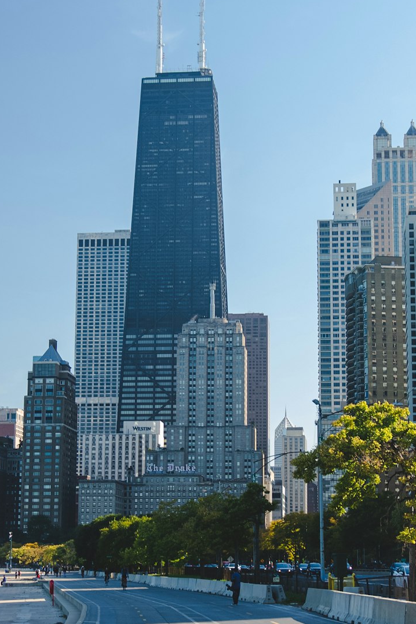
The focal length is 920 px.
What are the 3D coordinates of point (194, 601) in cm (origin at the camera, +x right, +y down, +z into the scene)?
(-86, 1814, 5716)

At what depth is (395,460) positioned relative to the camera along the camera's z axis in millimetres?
43413

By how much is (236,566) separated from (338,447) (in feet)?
113

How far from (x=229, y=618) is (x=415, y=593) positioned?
8252 millimetres

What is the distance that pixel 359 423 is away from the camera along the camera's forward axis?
43355 millimetres

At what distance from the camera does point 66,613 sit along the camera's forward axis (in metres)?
60.3

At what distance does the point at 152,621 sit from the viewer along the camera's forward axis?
132ft

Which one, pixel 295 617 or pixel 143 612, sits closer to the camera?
pixel 295 617

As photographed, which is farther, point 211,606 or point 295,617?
point 211,606

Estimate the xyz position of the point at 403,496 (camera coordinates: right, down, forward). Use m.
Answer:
(9.76, 9.19, 45.65)

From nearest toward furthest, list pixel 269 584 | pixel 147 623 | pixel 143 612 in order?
pixel 147 623 < pixel 143 612 < pixel 269 584

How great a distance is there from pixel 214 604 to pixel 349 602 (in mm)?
16777

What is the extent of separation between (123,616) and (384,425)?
15.9 metres

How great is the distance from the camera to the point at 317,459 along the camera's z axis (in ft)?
146

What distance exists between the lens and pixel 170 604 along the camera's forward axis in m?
54.4

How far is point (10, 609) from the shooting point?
2942 inches

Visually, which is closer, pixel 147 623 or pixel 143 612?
pixel 147 623

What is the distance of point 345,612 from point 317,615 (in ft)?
14.7

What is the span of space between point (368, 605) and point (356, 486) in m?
8.65

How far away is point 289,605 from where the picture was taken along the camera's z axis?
162 feet

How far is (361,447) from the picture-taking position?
140ft

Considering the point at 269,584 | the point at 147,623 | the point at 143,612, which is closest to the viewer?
the point at 147,623

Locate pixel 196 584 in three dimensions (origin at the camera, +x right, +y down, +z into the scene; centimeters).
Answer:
(-95, 2279, 7632)
